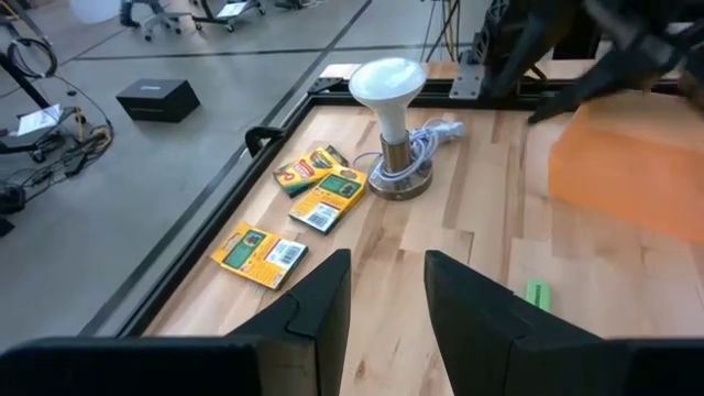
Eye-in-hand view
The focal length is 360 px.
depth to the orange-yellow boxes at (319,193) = 1.8 ft
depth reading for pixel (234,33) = 12.6 ft
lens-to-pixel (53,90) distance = 11.1 ft
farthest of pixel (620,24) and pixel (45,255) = pixel (45,255)
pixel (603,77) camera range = 0.8 ft
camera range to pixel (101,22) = 17.0 ft
